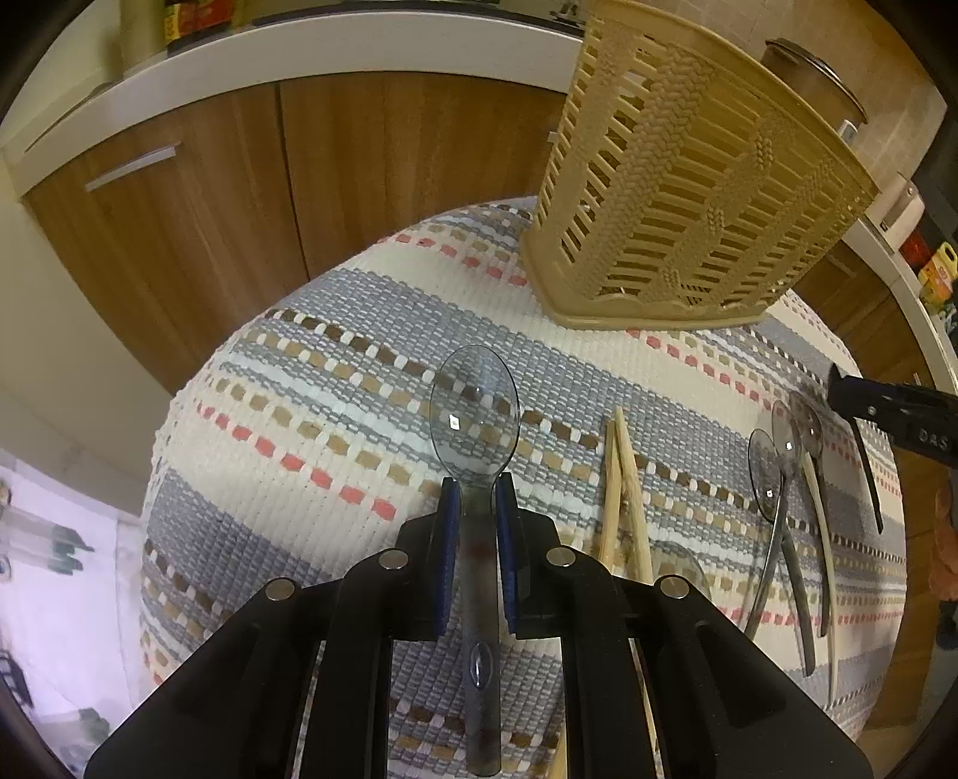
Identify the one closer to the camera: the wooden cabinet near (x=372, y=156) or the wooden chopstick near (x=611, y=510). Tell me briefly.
The wooden chopstick is in front.
